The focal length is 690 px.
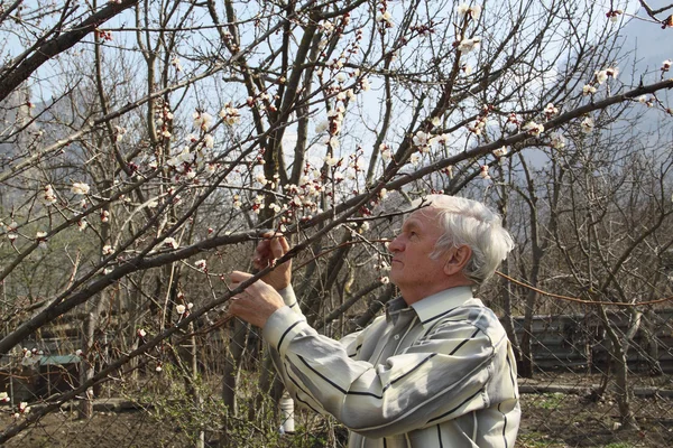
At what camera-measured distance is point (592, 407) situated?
6566mm

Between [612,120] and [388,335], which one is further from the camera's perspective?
[612,120]

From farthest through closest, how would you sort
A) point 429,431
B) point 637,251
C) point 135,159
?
point 637,251 → point 135,159 → point 429,431

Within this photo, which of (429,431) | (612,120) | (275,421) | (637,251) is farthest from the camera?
(637,251)

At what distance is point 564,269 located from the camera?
9875 millimetres

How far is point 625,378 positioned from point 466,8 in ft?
13.8

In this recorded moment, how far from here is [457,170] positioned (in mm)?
5980

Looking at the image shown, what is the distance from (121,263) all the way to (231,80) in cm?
301

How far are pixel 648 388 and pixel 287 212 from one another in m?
4.99

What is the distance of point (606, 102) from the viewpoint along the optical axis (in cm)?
228

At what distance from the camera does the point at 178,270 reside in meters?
5.34

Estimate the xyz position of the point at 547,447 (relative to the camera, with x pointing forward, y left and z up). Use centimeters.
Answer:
(495, -152, -161)

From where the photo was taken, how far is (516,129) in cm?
357

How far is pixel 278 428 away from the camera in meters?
4.35

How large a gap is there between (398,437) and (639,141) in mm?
8228

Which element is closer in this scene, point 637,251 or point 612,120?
point 612,120

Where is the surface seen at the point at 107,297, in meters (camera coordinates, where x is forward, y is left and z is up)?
(8.26, 2.75, -0.88)

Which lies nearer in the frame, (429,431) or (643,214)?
(429,431)

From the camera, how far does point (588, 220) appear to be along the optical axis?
20.2 ft

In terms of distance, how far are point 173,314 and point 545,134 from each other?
3592 millimetres

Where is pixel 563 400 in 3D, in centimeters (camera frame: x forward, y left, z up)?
(697, -230, -179)

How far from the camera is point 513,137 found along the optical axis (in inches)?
95.5

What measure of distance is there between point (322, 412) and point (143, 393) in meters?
2.58
